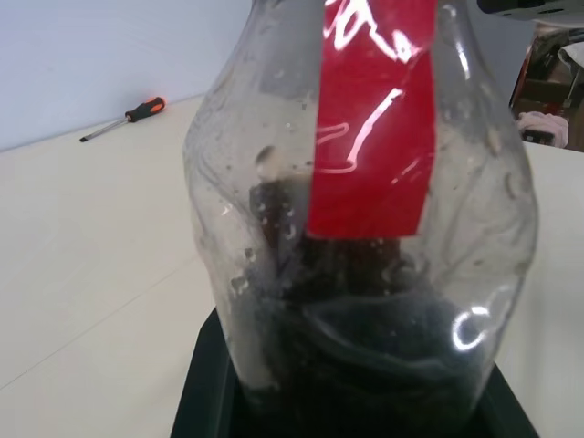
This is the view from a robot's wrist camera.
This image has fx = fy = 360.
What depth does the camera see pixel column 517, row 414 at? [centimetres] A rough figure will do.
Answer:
6 centimetres
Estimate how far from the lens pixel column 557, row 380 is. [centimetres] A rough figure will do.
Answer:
24 centimetres
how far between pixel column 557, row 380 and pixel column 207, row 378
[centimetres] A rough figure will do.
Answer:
27 centimetres
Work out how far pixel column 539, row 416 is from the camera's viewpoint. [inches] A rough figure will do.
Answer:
9 inches
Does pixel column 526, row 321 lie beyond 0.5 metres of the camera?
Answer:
nope
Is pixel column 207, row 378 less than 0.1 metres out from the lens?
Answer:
yep
